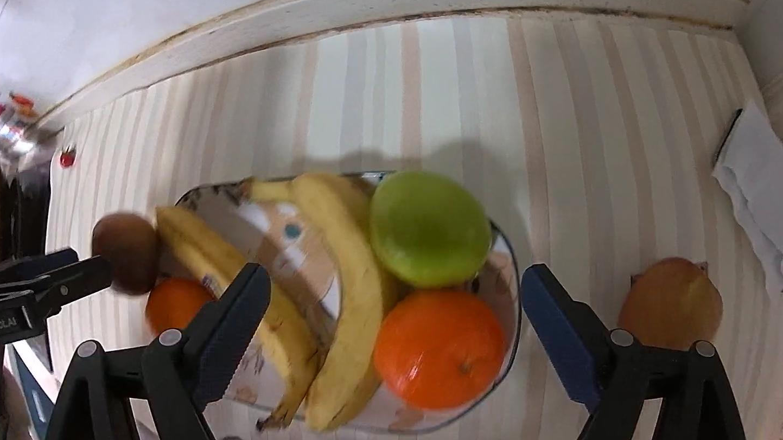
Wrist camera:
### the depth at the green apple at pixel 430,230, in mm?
approximately 144 mm

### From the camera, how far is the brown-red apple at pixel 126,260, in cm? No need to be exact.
approximately 17 cm

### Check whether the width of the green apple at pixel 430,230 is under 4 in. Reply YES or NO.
YES

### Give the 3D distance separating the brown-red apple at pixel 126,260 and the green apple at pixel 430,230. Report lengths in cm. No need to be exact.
approximately 20 cm

